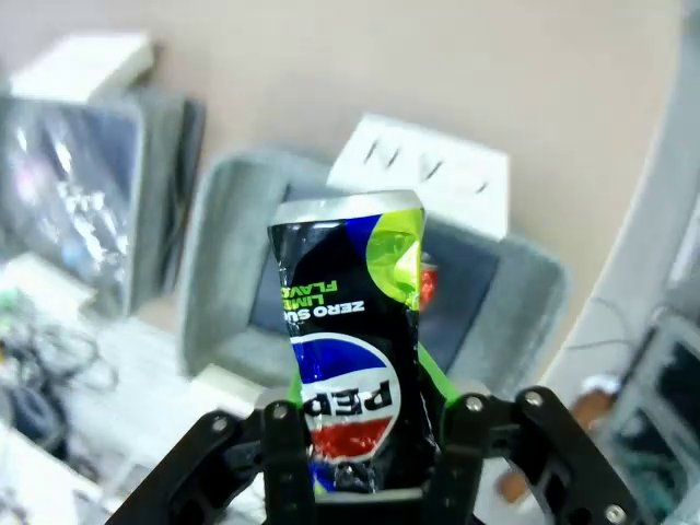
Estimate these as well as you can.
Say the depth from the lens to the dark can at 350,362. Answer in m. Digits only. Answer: 0.116
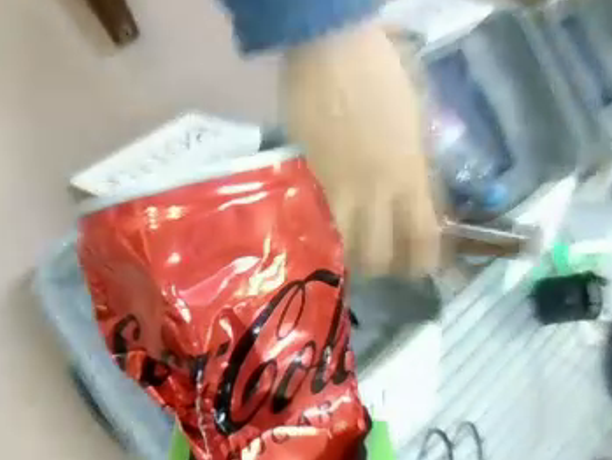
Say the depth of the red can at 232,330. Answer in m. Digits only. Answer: 0.117
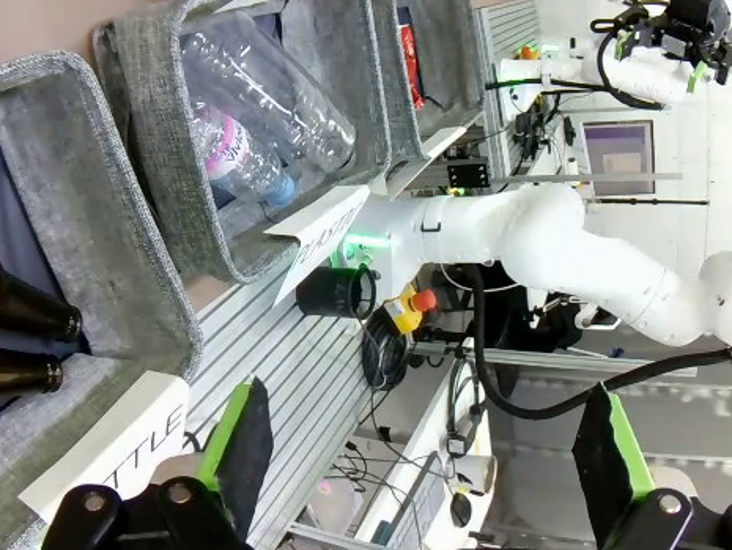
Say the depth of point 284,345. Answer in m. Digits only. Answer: 0.857
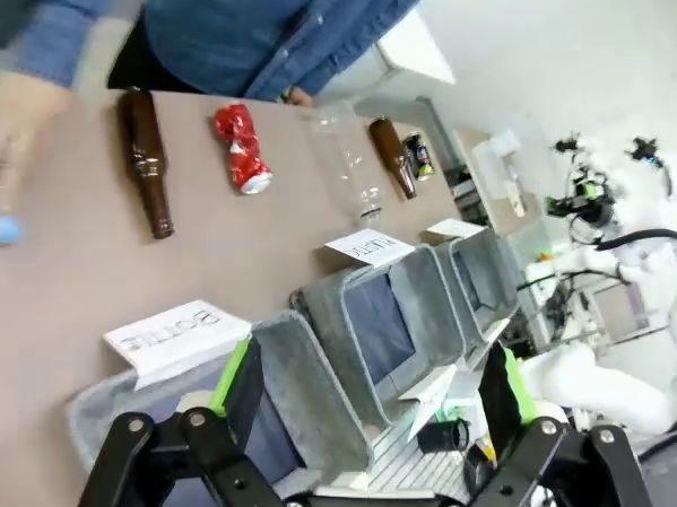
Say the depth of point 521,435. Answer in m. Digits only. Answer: 0.090
